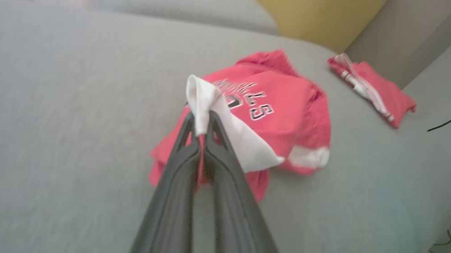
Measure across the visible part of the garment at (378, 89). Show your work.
True size ~ 17.5 cm
Opposite edges: (340, 54), (404, 114)
Apparent size = sqrt((404 - 340)**2 + (114 - 54)**2) = 88 px
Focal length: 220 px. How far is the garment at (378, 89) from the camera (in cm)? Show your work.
Depth = focal length * true size / apparent size = 220 * 17.5 / 88 = 43.8 cm
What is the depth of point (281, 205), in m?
0.214
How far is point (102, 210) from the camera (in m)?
0.158
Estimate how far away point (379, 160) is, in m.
0.325
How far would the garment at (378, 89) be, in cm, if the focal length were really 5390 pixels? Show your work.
Depth = focal length * true size / apparent size = 5390 * 17.5 / 88 = 1071.9 cm
